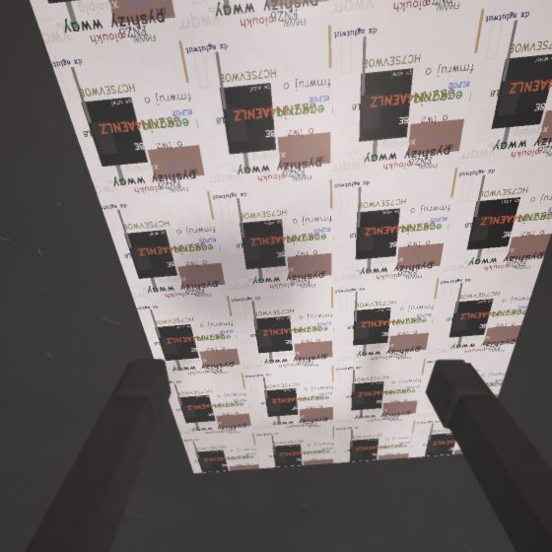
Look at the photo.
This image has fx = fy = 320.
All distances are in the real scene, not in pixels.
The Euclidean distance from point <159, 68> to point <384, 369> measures 7 inches.
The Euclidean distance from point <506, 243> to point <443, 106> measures 3 inches.
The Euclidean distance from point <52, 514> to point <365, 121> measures 6 inches.
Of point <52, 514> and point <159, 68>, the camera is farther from point <159, 68>.
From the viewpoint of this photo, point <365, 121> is 5 inches away.
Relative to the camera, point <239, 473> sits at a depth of 10 inches.
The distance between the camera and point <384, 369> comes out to 8 inches.
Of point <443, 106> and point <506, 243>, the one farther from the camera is point <506, 243>.
